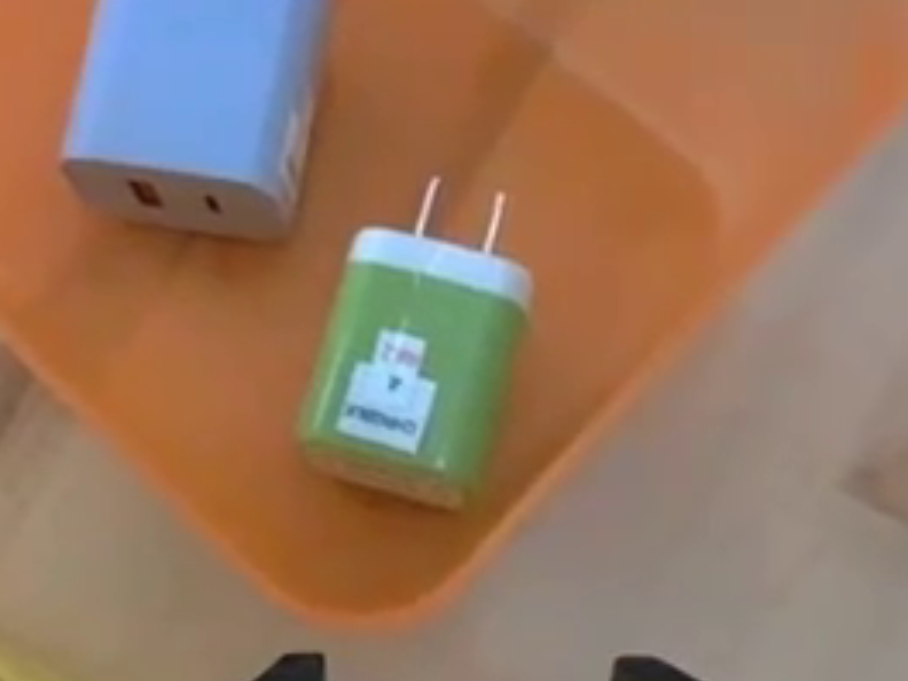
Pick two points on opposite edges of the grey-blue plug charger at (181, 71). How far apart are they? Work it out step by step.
Physical size ≈ 4.2 cm
Edges: (85, 56), (316, 92)
Size in the image = √((316 − 85)² + (92 − 56)²) = 234 px
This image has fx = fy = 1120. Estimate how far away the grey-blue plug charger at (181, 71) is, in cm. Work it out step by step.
Distance from the camera = focal length × physical size / size in the image = 1120 × 4.2 / 234 = 20.1 cm
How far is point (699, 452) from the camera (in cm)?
20.9
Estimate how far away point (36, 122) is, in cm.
22.6
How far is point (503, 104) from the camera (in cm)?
22.2
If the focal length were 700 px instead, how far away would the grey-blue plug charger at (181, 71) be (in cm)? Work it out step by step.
Distance from the camera = focal length × physical size / size in the image = 700 × 4.2 / 234 = 12.6 cm
